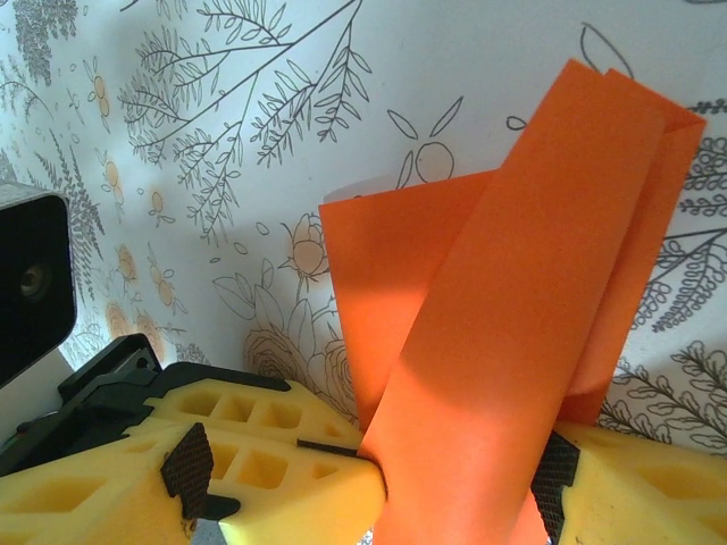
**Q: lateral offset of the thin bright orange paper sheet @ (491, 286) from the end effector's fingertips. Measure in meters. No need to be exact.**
right: 0.02 m

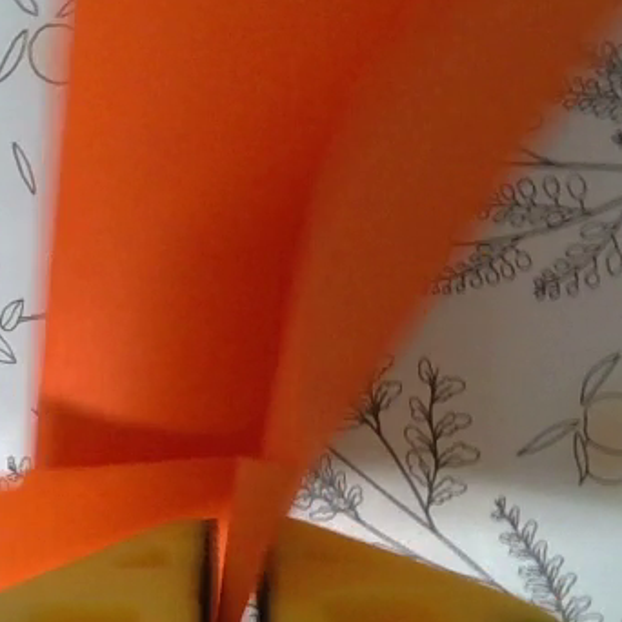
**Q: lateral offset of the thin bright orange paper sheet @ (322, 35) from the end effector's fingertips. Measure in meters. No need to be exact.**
right: 0.01 m

